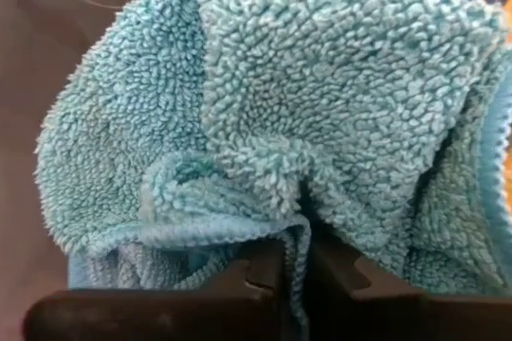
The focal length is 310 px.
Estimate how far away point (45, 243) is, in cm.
14.9
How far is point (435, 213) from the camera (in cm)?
8.2
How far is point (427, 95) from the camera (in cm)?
7.3
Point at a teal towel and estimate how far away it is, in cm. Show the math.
Position in the image: (337, 133)
Edge pixels: (36, 170), (502, 170)
Size in pixels = 502 − 36 = 466 px
Actual size ≈ 13.1 cm
Depth = focal length × actual size / size in pixels = 310 × 13.1 / 466 = 8.7 cm
